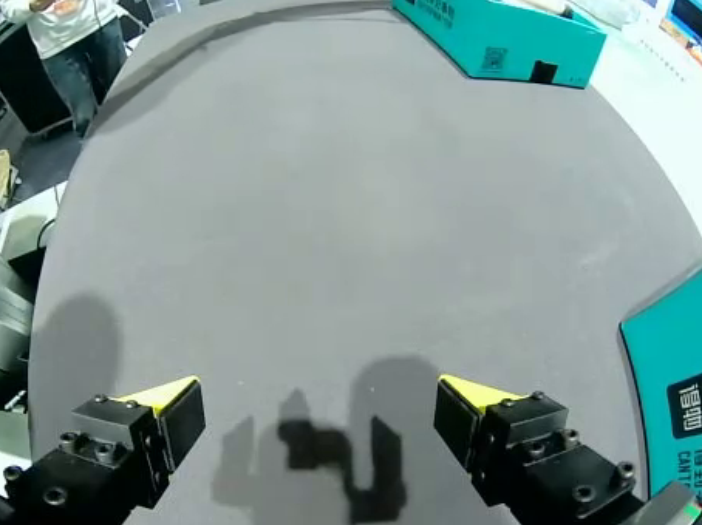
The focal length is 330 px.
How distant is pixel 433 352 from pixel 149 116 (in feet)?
1.585

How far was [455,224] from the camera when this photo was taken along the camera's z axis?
0.298 m

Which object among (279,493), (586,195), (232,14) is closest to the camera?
(279,493)

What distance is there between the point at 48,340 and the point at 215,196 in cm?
24.5

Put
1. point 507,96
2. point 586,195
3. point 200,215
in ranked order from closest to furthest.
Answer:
point 200,215 → point 586,195 → point 507,96

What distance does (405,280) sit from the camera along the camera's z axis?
0.270 m

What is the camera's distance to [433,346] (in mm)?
244

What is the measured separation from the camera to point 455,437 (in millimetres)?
96

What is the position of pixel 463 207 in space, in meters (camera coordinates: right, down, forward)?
(0.111, -0.054, 0.307)

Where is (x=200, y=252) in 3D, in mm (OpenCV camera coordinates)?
(-138, -10, 279)

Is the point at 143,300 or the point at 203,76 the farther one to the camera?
the point at 203,76

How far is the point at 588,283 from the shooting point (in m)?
0.270

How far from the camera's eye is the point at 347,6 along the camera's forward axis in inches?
22.91

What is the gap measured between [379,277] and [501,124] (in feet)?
0.930

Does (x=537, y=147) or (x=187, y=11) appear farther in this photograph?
(x=187, y=11)

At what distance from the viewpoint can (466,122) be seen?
0.372 m

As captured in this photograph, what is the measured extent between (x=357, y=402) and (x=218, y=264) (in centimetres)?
16.6

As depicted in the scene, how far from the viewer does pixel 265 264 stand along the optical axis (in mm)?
274

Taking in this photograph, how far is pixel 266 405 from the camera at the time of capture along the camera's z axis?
8.65 inches

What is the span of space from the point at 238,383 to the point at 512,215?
29.7 centimetres

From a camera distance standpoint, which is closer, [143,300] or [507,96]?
[143,300]

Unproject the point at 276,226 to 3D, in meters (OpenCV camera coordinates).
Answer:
(-0.068, -0.034, 0.293)

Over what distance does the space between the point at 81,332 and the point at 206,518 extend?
0.210 m
